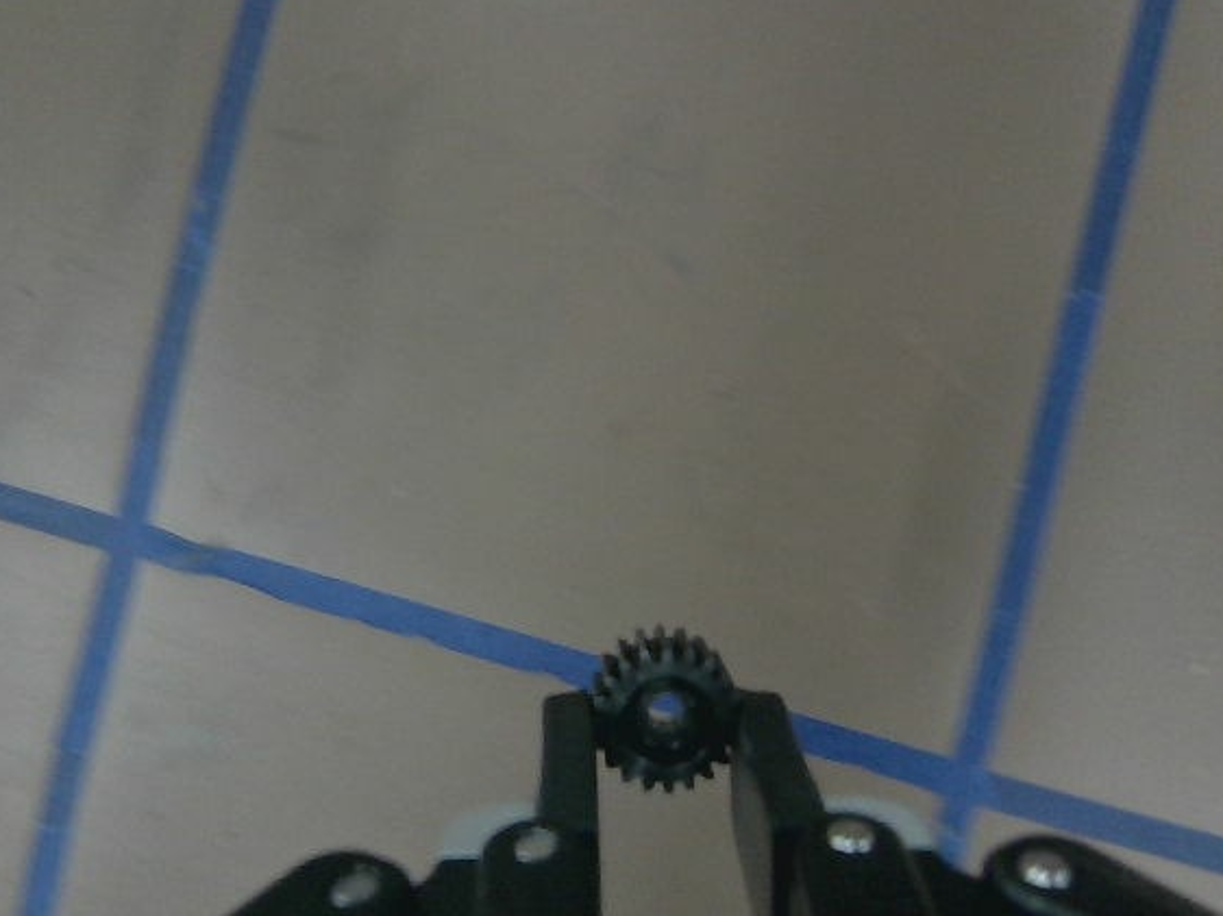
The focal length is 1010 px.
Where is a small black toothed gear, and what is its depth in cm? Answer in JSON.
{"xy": [662, 692], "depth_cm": 15.4}
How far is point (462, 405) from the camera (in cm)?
28.0
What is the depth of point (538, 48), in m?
0.277
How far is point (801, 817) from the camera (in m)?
0.120
